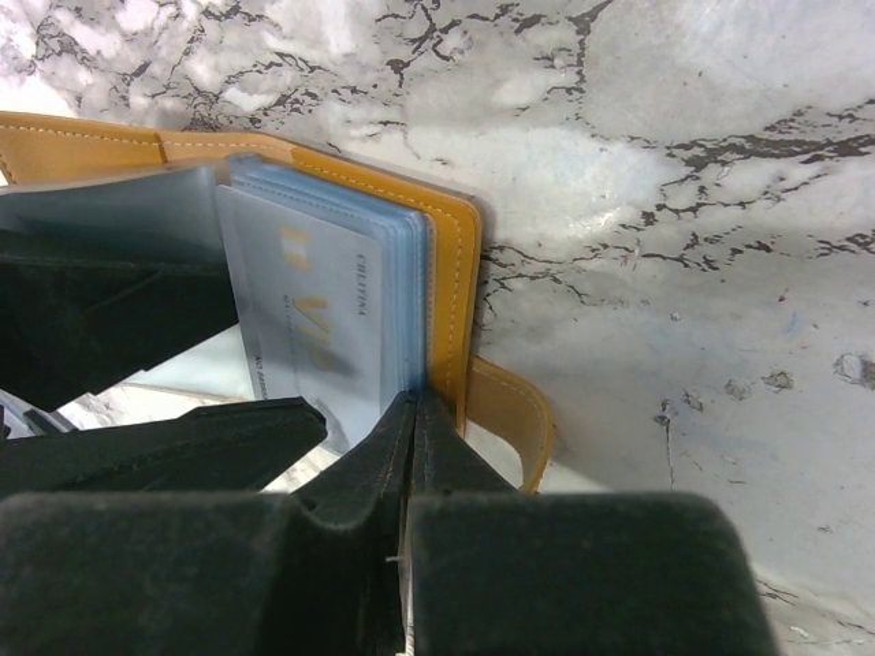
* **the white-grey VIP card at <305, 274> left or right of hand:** left
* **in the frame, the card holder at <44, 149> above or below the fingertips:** above
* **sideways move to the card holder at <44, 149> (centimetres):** left: 11.2
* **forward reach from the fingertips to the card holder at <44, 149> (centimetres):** 6.2
